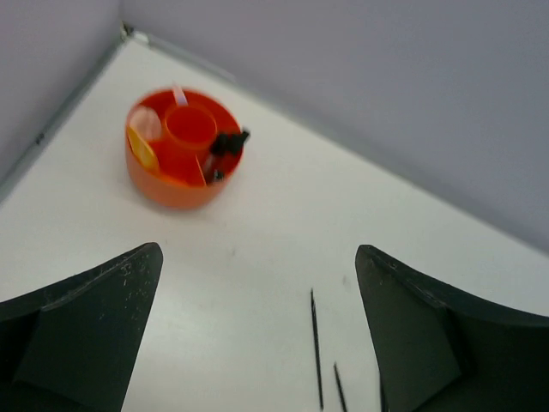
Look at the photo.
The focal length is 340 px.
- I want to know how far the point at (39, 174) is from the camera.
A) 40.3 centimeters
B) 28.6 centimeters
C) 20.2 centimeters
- A) 40.3 centimeters
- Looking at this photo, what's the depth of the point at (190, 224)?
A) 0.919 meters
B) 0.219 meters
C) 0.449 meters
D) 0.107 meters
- C) 0.449 meters
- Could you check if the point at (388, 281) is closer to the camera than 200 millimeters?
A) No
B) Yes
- B) Yes
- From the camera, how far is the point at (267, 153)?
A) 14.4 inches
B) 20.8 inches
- B) 20.8 inches
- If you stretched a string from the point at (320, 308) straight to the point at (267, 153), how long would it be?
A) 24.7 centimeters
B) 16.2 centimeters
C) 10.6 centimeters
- A) 24.7 centimeters
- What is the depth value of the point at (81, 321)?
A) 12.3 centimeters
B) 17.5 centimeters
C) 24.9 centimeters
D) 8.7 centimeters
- D) 8.7 centimeters
